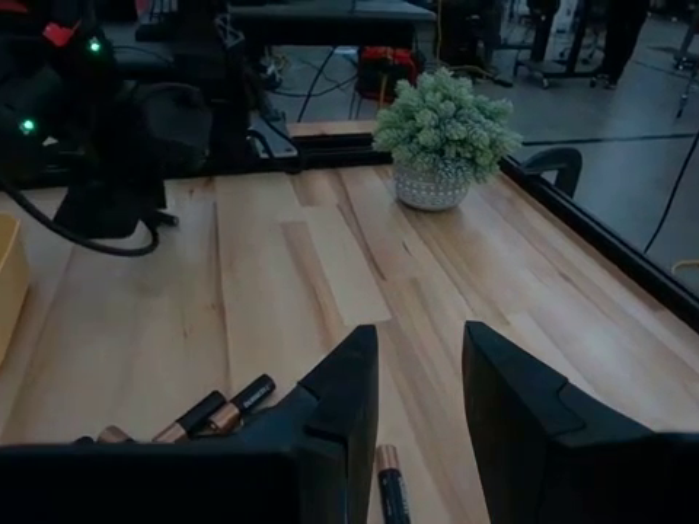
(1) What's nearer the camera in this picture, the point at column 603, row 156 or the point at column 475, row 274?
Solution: The point at column 475, row 274
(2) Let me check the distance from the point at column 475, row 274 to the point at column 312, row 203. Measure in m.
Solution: 0.21m
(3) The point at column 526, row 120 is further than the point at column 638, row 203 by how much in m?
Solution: 1.00m
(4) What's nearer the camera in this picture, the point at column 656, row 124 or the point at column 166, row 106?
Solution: The point at column 166, row 106
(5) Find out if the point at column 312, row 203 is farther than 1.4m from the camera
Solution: No
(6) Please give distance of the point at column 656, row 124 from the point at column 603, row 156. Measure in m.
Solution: 0.97m
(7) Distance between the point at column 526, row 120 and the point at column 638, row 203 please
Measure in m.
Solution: 1.25m
